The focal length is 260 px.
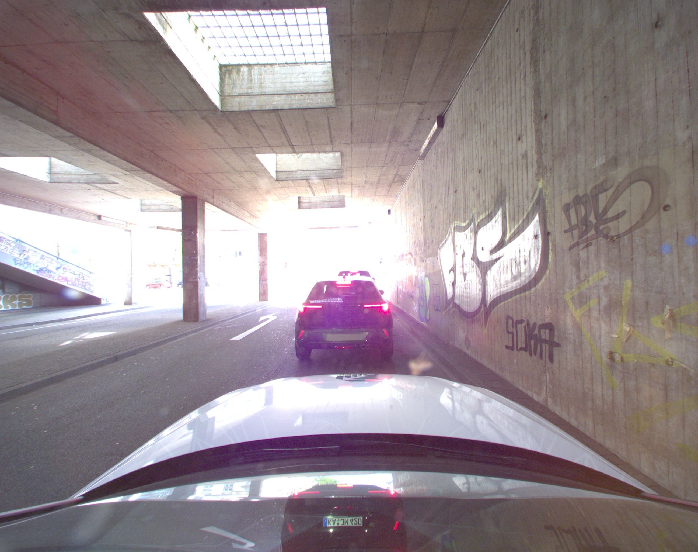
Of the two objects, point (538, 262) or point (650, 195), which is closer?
point (650, 195)

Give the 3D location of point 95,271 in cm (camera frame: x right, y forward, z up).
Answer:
(-1693, 1710, 18)

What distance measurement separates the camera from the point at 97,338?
678cm

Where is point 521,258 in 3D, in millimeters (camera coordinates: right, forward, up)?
(2023, 3153, 189)

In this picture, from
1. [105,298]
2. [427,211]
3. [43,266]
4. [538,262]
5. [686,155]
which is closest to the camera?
[686,155]

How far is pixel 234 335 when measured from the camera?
22.6 ft

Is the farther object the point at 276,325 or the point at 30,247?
the point at 30,247

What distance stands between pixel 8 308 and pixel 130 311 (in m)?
5.26

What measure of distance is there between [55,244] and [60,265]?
2692mm

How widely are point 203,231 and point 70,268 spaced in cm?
1123

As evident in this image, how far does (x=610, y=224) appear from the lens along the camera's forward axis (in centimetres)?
207

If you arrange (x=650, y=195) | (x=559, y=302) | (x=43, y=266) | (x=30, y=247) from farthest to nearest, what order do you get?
(x=30, y=247), (x=43, y=266), (x=559, y=302), (x=650, y=195)

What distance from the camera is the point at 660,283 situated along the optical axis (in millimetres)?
1743

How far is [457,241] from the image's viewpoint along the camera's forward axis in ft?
16.7

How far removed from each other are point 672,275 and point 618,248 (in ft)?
1.28

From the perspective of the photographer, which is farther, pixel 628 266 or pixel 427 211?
pixel 427 211

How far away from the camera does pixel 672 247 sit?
65.9 inches

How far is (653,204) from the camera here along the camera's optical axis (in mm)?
1768

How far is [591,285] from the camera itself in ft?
7.40

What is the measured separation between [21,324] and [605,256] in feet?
53.1

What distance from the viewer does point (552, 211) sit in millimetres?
2652

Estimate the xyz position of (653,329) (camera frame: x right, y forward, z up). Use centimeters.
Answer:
(202, 176, -36)

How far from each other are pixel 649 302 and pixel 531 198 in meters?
1.55
